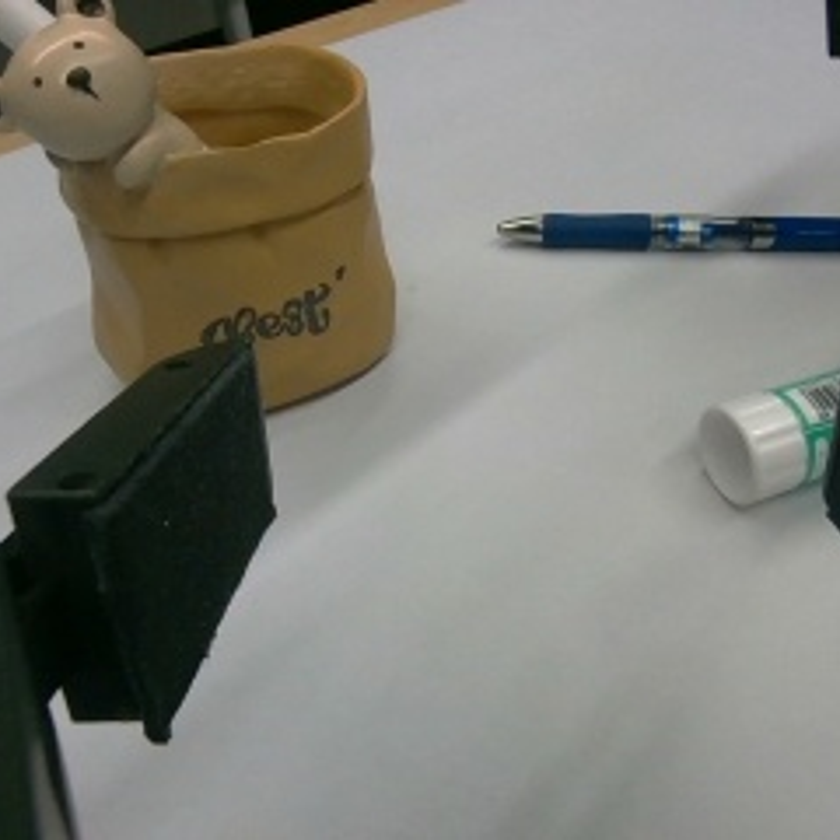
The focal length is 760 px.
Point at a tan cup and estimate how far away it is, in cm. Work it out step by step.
Position in the image: (236, 253)
Edges: (85, 250), (376, 208)
Apparent size = √((376 - 85)² + (250 - 208)²) = 294 px
Real size ≈ 7.0 cm
Depth = focal length · real size / apparent size = 760 · 7.0 / 294 = 18.1 cm
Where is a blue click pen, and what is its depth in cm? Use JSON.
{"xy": [628, 232], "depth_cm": 26.8}
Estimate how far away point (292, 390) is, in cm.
21.0
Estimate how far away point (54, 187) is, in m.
0.316
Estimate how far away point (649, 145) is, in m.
0.332
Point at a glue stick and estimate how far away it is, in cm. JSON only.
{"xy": [768, 428], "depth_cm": 17.6}
